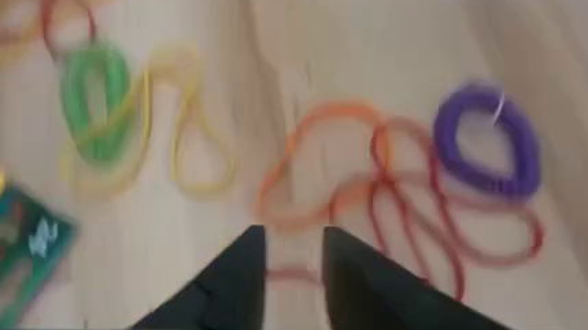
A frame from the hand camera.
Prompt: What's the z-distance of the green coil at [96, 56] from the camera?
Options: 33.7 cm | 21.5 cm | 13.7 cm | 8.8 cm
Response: 21.5 cm

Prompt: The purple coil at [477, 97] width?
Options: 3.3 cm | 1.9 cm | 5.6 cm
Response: 5.6 cm

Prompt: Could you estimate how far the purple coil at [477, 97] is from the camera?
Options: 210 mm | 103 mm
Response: 210 mm

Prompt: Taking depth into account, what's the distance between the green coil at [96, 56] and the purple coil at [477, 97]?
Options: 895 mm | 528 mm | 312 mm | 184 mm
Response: 184 mm

